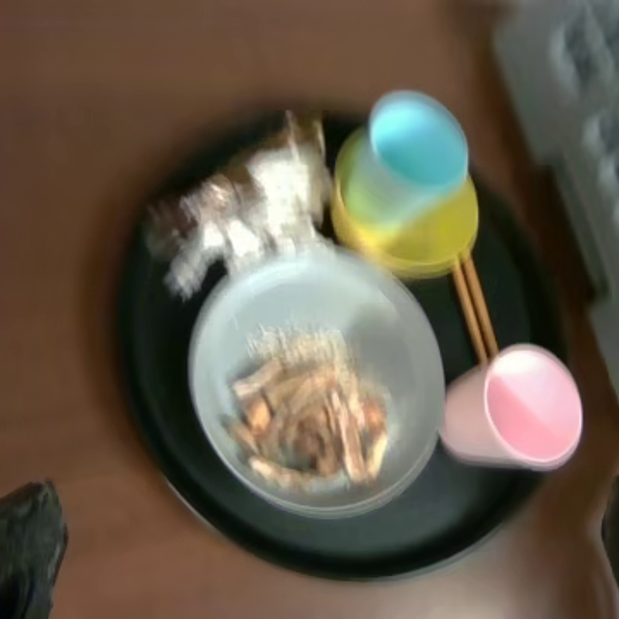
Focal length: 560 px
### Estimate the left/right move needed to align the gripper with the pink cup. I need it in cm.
12.3 right

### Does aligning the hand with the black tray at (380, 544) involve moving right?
yes

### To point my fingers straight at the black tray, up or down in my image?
down

